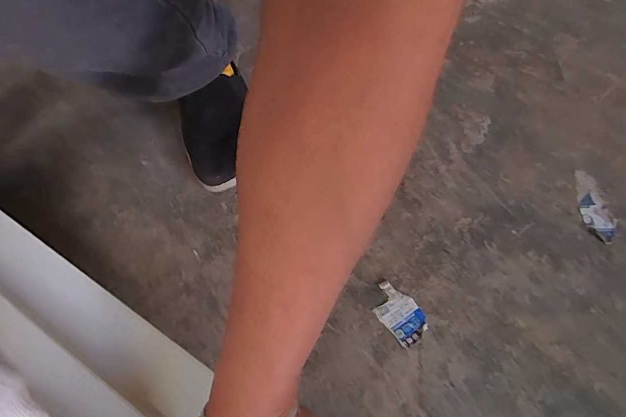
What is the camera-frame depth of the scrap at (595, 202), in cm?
51.9
